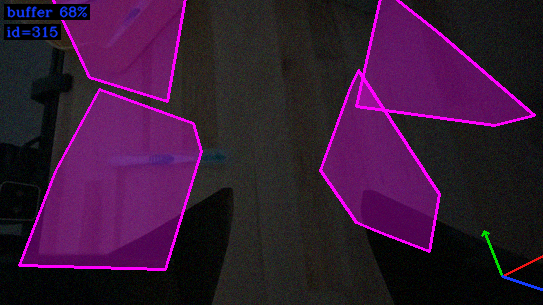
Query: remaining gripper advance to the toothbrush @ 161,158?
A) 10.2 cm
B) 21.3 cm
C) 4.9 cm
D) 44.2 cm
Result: B
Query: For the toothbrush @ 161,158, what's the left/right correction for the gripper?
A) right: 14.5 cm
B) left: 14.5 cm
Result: B
